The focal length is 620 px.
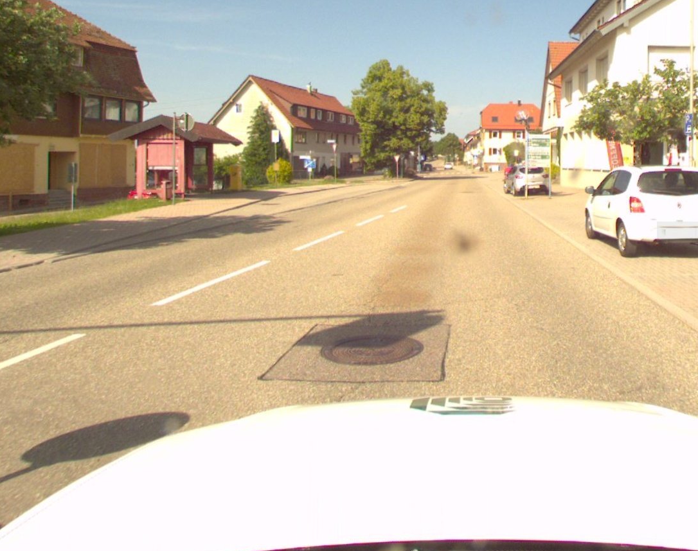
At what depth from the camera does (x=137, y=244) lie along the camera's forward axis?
47.0 feet

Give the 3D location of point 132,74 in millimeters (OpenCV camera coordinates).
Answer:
(-14644, -13813, 44171)

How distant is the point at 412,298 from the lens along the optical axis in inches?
291

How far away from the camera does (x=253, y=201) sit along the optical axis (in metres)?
27.4

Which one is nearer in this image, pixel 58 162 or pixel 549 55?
pixel 58 162

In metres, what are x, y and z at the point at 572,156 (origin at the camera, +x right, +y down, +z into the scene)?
(12.59, -6.45, 32.99)

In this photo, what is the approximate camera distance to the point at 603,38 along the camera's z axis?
77.4 feet

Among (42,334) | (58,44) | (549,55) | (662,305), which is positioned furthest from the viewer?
(549,55)

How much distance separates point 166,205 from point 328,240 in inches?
483

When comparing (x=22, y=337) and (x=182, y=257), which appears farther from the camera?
(x=182, y=257)

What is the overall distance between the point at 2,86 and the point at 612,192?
11.2m

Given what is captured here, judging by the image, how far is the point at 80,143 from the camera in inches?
1603

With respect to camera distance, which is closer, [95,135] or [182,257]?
[182,257]

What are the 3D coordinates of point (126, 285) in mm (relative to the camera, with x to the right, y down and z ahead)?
(-2943, 63, 9321)

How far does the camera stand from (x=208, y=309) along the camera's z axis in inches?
290

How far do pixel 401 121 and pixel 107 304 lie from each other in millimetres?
54032

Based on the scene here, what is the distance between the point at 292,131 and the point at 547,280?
198 feet

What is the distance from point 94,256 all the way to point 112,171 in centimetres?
3308

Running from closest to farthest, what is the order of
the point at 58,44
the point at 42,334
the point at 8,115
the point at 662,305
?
the point at 662,305 → the point at 42,334 → the point at 58,44 → the point at 8,115

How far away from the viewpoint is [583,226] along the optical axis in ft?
46.8

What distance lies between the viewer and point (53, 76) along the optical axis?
14.0m

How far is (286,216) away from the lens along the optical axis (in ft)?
68.3

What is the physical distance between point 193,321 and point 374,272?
3.12m
